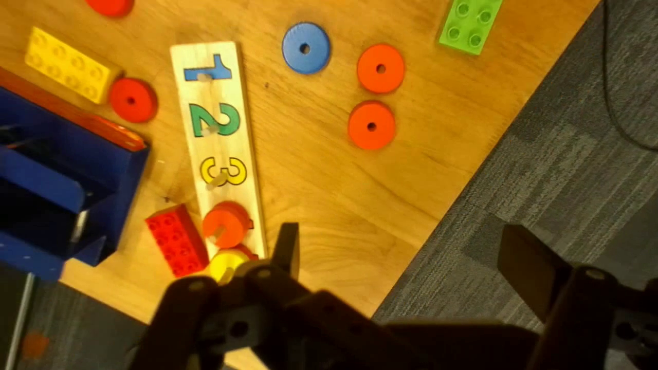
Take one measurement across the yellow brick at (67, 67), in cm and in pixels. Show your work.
True size ≈ 3.0 cm
Endpoints: (60, 83), (76, 50)
Apparent size = √((76 − 60)² + (83 − 50)²) = 37 px
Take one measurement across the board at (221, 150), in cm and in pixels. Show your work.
True size ≈ 5.6 cm
Endpoints: (190, 156), (252, 146)
Apparent size = √((252 − 190)² + (156 − 146)²) = 63 px
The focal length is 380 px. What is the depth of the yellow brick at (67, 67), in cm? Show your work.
Distance = focal length × true size ÷ apparent size = 380 × 3.0 ÷ 37 = 30.8 cm
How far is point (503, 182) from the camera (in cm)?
120.9
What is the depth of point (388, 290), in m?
0.36
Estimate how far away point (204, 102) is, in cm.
31.0
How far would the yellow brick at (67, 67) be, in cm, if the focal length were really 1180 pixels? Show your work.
Distance = focal length × true size ÷ apparent size = 1180 × 3.0 ÷ 37 = 95.7 cm
